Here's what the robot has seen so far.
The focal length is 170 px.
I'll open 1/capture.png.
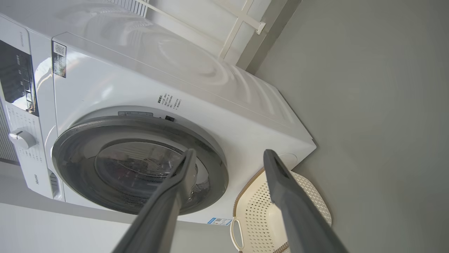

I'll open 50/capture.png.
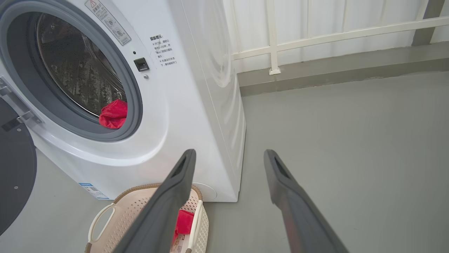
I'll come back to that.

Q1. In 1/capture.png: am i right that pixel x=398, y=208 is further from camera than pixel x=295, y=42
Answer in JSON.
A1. {"value": false}

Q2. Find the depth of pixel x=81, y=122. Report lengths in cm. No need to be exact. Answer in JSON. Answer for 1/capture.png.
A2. {"value_cm": 37}

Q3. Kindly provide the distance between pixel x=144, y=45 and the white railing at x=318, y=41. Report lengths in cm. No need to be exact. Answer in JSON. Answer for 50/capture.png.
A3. {"value_cm": 119}

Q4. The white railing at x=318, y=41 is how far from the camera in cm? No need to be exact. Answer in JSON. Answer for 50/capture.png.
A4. {"value_cm": 109}

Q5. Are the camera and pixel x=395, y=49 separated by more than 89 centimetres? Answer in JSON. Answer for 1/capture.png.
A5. {"value": false}

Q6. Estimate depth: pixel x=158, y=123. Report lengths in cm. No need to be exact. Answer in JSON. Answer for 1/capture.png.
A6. {"value_cm": 37}

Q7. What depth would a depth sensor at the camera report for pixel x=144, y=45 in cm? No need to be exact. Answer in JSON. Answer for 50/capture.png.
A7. {"value_cm": 28}

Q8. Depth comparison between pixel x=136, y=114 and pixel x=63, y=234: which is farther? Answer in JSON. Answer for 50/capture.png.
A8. {"value": "pixel x=63, y=234"}

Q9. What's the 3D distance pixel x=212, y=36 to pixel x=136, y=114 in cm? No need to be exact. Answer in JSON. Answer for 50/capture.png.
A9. {"value_cm": 27}

